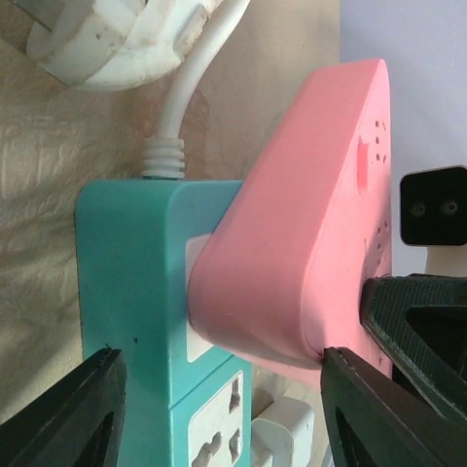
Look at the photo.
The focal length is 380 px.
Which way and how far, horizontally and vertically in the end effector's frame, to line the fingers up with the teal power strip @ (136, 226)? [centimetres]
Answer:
left: 2.0 centimetres / up: 3.5 centimetres
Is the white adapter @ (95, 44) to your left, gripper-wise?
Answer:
yes
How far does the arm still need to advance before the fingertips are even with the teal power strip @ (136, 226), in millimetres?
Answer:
roughly 10 millimetres
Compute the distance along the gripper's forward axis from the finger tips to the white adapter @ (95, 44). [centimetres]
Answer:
roughly 1.0 centimetres
